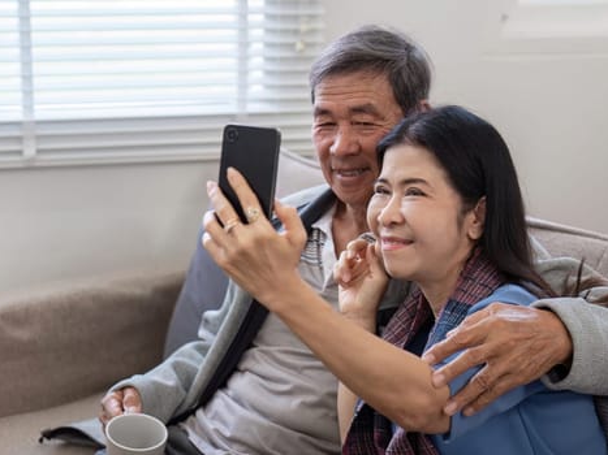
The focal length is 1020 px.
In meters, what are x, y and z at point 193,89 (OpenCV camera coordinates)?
(-0.26, -0.32, 2.38)

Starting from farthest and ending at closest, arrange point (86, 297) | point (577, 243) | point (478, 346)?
point (86, 297) → point (577, 243) → point (478, 346)

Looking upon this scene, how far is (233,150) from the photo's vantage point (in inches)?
53.1

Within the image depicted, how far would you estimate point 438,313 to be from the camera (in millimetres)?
1431

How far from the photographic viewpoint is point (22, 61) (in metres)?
2.19

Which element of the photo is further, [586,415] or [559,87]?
[559,87]

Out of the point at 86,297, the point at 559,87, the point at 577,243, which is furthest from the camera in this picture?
the point at 559,87

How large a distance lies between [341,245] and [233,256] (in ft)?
1.86

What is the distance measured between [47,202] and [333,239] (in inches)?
32.5

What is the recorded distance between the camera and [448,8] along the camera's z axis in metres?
2.52

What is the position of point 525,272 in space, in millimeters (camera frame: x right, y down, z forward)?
(300, 61, 1401)

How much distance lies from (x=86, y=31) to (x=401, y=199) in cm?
113

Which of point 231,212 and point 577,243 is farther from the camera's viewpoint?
point 577,243

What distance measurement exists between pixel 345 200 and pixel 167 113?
76 centimetres

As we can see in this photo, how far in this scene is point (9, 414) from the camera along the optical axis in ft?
6.68

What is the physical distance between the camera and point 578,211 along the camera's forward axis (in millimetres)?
2801

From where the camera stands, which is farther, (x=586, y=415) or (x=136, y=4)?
(x=136, y=4)

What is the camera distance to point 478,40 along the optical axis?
8.44 ft

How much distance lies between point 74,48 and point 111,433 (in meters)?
1.08

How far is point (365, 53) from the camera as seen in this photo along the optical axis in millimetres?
1673

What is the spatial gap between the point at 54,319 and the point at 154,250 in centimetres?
42

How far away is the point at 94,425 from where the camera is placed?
1.83m

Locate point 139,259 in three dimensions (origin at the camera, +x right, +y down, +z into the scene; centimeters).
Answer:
(-39, 8, 241)
